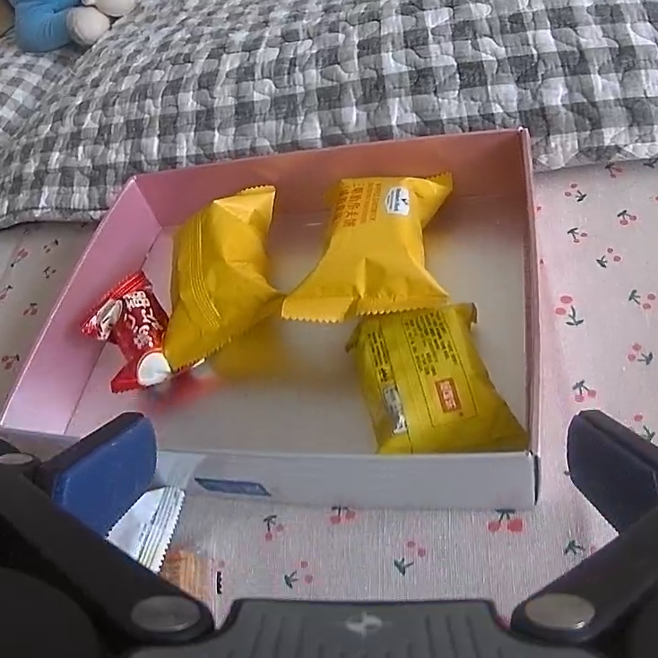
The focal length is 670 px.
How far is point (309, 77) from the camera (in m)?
0.429
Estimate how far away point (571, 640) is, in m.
0.052
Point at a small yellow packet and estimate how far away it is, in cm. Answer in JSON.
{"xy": [428, 392], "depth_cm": 26.4}
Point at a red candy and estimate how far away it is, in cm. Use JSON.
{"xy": [130, 319], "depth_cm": 33.5}
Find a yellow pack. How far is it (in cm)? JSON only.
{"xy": [224, 290], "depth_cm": 32.0}
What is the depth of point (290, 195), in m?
0.404
